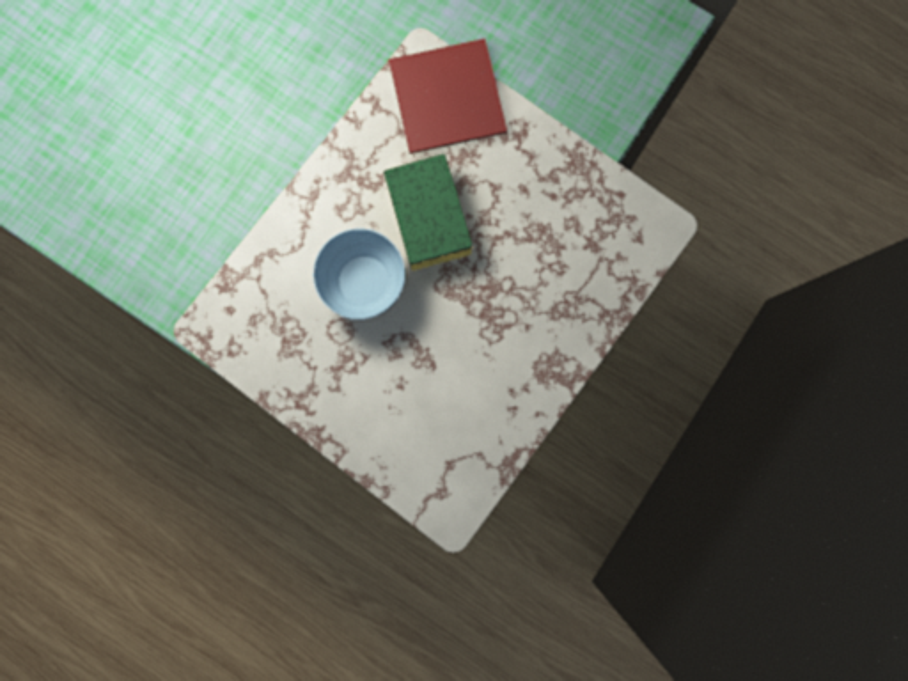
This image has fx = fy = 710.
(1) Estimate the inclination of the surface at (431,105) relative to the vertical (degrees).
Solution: 90
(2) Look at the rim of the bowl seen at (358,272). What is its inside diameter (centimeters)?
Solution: 8.7
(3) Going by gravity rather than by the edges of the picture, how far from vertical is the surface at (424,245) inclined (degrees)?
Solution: 90
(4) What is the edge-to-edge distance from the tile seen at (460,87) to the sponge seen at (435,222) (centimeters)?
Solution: 1.9
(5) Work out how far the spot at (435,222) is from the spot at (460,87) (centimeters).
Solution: 15.7
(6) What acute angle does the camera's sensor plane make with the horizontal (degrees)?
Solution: 7
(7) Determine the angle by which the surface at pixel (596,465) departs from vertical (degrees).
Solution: 90
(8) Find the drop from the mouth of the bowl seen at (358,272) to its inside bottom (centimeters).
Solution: 3.7
